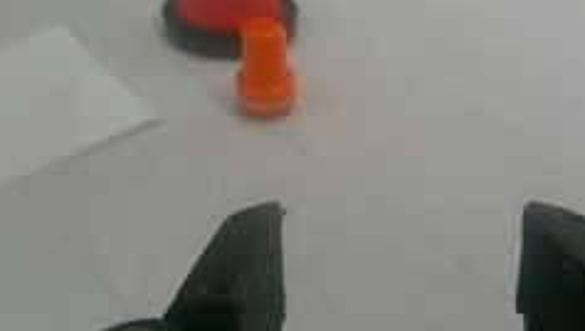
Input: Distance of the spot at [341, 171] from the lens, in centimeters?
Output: 21.5 centimeters.
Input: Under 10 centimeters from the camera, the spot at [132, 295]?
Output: No.
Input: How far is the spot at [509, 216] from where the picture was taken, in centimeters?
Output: 19.6 centimeters.
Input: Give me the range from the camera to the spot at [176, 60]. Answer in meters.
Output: 0.276 meters.
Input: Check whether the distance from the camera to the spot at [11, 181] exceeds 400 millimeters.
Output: No.
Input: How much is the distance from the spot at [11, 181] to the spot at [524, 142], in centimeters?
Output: 20.8 centimeters.
